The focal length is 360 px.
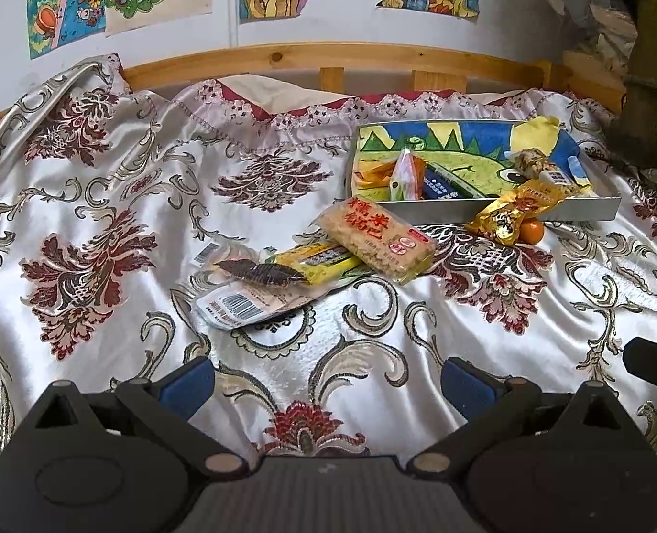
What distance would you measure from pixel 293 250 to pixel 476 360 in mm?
183

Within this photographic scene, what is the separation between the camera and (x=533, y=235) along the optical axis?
1.035 ft

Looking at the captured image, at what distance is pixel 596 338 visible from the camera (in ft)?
0.751

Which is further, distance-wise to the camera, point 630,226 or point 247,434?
point 630,226

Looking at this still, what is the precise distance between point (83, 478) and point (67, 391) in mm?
38

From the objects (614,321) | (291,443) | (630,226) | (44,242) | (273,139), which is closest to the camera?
(291,443)

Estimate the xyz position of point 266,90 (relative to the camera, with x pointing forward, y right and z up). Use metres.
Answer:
(0.595, -0.116, 0.327)

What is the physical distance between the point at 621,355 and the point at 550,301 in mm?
83

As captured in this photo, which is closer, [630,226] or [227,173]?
[630,226]

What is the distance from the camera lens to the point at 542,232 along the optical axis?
1.037 feet

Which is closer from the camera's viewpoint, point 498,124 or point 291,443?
point 291,443

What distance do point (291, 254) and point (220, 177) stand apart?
0.862ft

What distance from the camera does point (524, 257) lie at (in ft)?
0.949

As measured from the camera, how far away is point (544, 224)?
0.358m

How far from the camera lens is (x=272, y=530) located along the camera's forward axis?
0.137ft

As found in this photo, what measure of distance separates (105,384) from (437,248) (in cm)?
31.1

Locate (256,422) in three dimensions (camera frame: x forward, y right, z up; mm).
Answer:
(191, -43, -92)

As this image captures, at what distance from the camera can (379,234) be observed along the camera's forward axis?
31.7 cm

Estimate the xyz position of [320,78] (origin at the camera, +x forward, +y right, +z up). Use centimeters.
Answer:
(62.3, -1.5, 36.7)

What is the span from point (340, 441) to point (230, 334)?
0.112 m

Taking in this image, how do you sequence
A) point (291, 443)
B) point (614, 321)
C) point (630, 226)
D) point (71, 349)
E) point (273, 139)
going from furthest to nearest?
point (273, 139), point (630, 226), point (614, 321), point (71, 349), point (291, 443)

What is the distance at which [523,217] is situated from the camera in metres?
0.311

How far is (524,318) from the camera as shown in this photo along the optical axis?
0.257m
